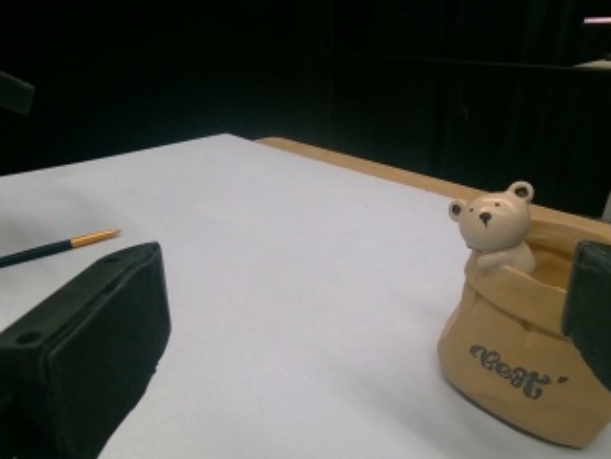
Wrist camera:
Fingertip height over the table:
11.3 cm
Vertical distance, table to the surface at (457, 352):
2.7 cm
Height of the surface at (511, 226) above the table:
9.6 cm
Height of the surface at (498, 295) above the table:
6.8 cm
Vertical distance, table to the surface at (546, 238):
7.2 cm
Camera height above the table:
16.9 cm
